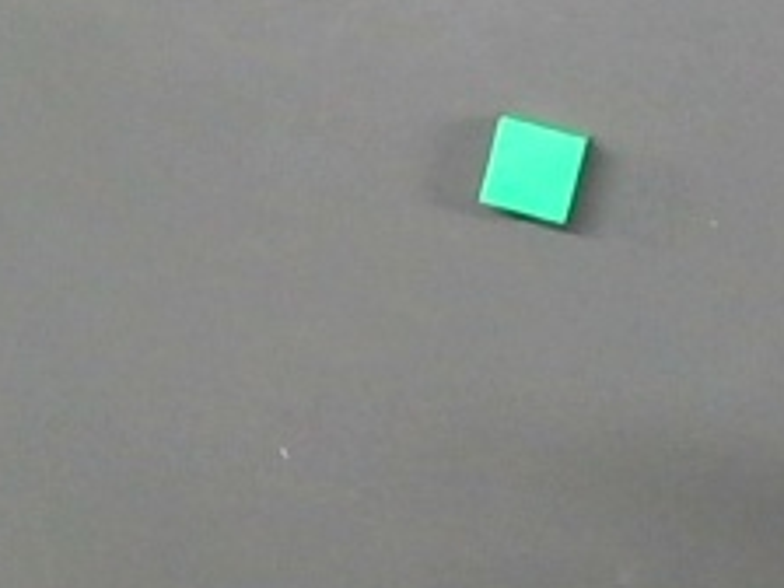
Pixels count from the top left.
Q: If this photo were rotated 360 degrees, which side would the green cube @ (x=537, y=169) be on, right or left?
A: right
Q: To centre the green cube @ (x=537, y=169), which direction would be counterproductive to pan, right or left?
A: left
